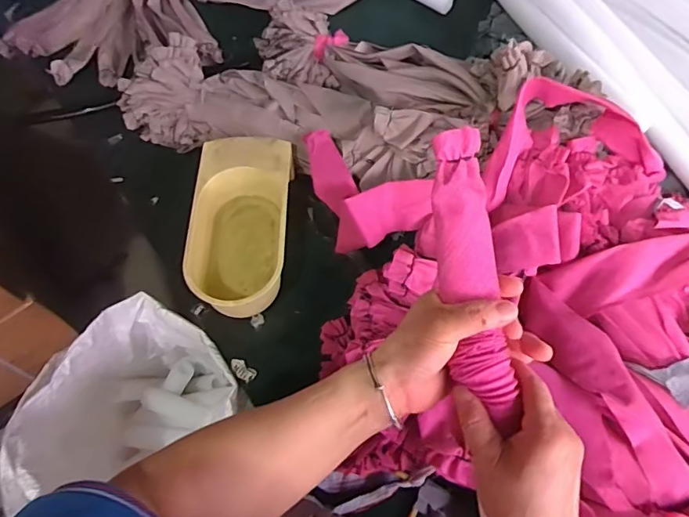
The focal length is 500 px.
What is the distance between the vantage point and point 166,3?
0.963m

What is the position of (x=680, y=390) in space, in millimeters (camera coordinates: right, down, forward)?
(377, 148, 563)

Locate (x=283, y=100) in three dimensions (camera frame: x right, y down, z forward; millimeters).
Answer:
(-100, -258, 822)

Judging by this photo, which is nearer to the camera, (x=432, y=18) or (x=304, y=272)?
(x=304, y=272)

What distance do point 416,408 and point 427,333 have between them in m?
0.063

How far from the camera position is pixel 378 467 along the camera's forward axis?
64.0 centimetres

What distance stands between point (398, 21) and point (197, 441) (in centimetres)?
92.7

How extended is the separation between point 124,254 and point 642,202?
3.989ft

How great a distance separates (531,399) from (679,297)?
38.6cm

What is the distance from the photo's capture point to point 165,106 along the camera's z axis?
824mm

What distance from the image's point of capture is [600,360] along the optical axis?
1.818 feet

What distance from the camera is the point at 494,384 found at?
14.62 inches

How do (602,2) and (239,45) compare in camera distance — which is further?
(239,45)

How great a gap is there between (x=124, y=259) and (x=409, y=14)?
3.109 ft

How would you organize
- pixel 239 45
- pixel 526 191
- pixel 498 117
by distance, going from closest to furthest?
pixel 526 191 < pixel 498 117 < pixel 239 45

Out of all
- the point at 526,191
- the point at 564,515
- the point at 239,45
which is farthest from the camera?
the point at 239,45

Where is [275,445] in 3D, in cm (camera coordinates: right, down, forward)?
(-5.0, 13.6, 36.5)

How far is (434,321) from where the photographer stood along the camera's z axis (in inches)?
14.81

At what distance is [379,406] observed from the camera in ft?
1.237

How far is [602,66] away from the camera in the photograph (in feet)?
2.560

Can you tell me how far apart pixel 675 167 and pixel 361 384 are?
2.064 feet

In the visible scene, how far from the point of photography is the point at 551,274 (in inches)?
25.60

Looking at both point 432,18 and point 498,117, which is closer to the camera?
point 498,117
